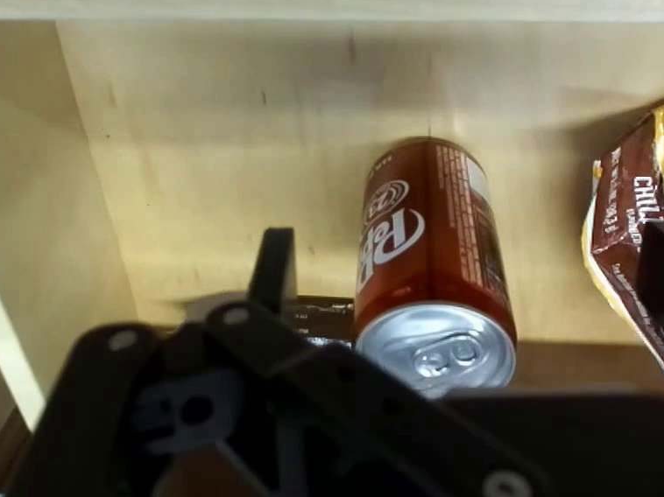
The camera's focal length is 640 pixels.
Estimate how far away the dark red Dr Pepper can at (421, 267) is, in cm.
23.2
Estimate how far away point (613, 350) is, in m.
0.349
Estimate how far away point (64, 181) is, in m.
0.282
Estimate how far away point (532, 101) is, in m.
0.273
